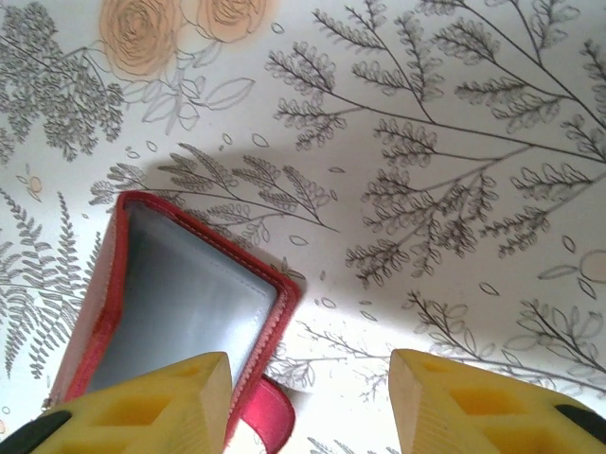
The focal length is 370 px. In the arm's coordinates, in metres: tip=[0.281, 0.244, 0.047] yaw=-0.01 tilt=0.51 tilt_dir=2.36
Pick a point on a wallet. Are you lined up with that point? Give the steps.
Wallet: at (175, 293)
Going straight down, the gripper lands at: (346, 323)
Gap right in the picture: about -0.065 m
Gap up in the picture: about 0.006 m
Picture right, in the arm's axes = (cos(yaw), sin(yaw)) = (cos(-0.01), sin(-0.01)) = (1.000, -0.010)
Picture up, in the arm's axes = (-sin(yaw), cos(yaw)) = (0.010, 1.000)
Move = gap right * picture right + gap up * picture up = -0.065 * (1.000, -0.010) + 0.006 * (0.010, 1.000) = (-0.065, 0.007) m
New position = tip + move = (0.281, 0.244) + (-0.065, 0.007) = (0.216, 0.251) m
Distance to move = sqrt((-0.065)^2 + 0.007^2) = 0.065 m
Lined up (within 0.02 m)? 0.065 >= 0.02, so no
